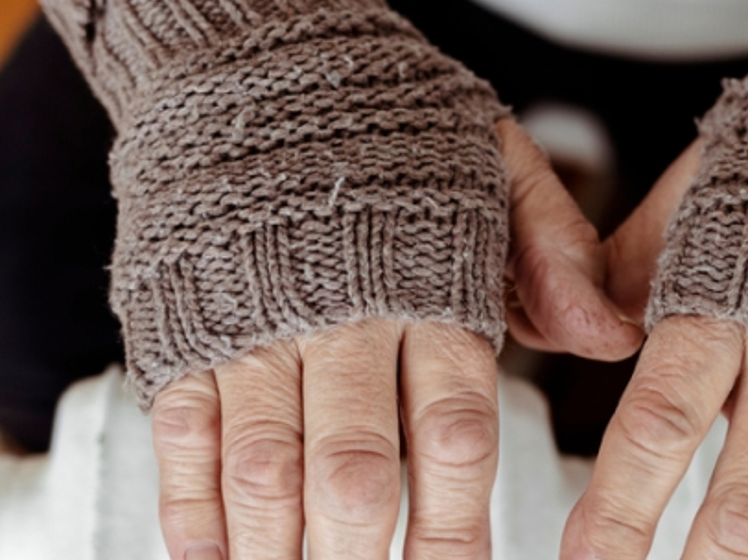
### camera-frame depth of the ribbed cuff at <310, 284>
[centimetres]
40.2 centimetres

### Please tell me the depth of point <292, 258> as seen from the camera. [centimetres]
40.2 centimetres

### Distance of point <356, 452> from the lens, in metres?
0.400 metres

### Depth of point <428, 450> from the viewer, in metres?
0.405 metres

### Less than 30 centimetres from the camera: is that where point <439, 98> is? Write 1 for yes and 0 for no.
0

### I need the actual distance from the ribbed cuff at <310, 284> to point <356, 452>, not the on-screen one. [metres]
0.042 metres

